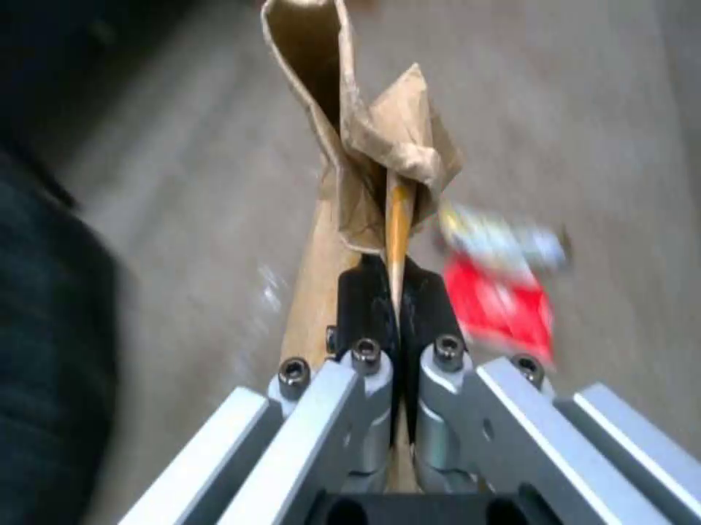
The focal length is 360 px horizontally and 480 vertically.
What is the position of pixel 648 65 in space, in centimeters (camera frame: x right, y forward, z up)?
(63.3, 76.3, 31.5)

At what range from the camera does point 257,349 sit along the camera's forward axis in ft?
1.880

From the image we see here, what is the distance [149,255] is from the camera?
2.305 feet

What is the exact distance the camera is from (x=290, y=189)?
73.3 cm

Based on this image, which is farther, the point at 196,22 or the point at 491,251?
the point at 196,22

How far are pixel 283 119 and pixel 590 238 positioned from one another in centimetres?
65.4

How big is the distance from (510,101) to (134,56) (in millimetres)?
1102

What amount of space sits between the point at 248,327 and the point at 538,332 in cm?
44.2

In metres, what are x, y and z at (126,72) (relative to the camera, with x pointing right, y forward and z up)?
(-0.679, 1.066, 0.428)

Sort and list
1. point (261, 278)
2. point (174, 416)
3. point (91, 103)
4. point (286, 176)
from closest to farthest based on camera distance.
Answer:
1. point (174, 416)
2. point (261, 278)
3. point (286, 176)
4. point (91, 103)

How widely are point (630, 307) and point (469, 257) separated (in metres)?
0.234

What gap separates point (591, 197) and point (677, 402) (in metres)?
0.276

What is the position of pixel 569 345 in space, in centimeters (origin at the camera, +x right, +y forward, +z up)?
(31.0, 50.8, -9.0)

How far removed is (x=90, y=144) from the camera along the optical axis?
913 mm

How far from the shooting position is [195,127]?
0.883 metres

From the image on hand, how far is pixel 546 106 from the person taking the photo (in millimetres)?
747

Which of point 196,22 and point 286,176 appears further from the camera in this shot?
point 196,22

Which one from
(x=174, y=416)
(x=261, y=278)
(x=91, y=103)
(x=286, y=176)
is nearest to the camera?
(x=174, y=416)

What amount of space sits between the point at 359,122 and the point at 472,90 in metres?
0.780

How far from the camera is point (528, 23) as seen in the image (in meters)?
0.894

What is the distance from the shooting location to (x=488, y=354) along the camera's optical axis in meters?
0.503

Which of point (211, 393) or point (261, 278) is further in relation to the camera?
point (261, 278)

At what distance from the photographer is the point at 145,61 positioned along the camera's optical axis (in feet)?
3.558
